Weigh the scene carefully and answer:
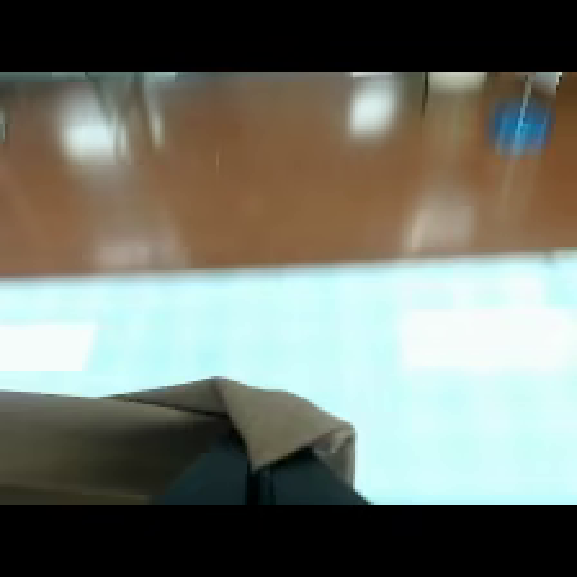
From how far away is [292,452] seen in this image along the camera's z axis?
0.532 ft

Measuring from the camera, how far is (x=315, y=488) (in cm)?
14.0

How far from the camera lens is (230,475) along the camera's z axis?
149 millimetres
